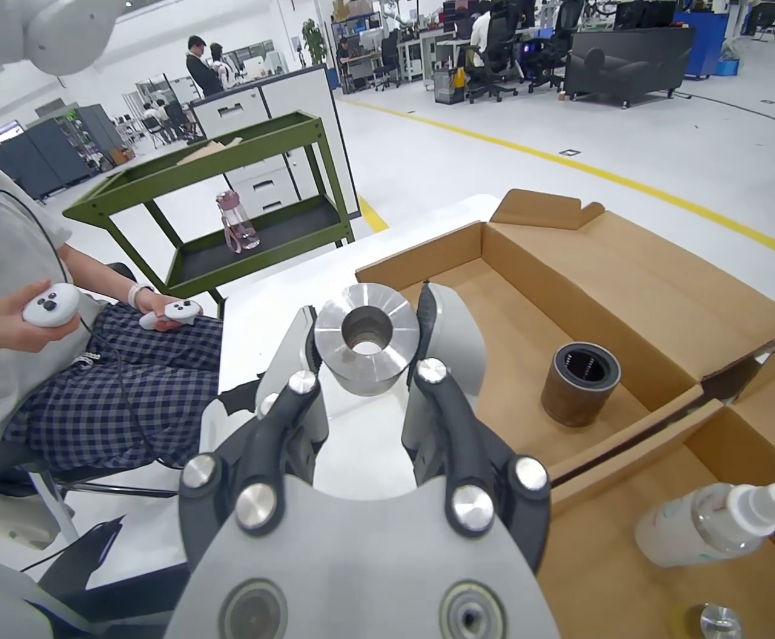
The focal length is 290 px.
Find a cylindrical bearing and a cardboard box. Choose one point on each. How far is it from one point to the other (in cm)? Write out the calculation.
Cylindrical bearing: at (593, 365), depth ≈ 25.0 cm
Cardboard box: at (550, 273), depth ≈ 34.0 cm
Offset across the image ≈ 9.4 cm
Depth offset = 34.0 − 25.0 = 9.0 cm
Straight-line distance = √(offset across the image² + depth offset²) = √(9.4² + 9.0²) = 13.0 cm
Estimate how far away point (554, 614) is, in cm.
18.7
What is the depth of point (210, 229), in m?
2.456
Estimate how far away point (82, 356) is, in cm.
56.2
